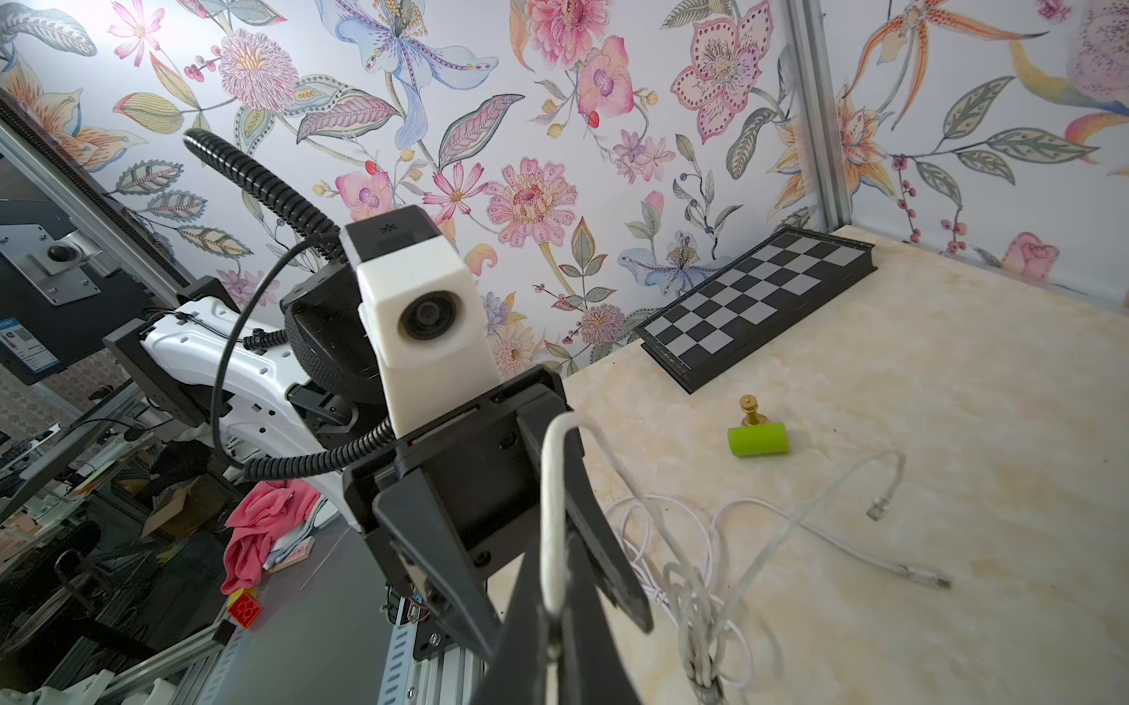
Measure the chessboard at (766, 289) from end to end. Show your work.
Physical size ≈ 32.3 cm
Opposite edges: (659, 362), (843, 238)
Apparent size = sqrt((843 - 659)^2 + (362 - 238)^2) = 222 px
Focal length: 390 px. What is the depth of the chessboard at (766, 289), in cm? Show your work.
Distance from the camera = focal length * physical size / apparent size = 390 * 32.3 / 222 = 56.7 cm
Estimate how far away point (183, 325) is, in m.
0.32
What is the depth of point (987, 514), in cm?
31.2
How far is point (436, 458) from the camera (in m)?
0.15
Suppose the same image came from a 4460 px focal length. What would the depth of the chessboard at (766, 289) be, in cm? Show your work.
Distance from the camera = focal length * physical size / apparent size = 4460 * 32.3 / 222 = 648.9 cm
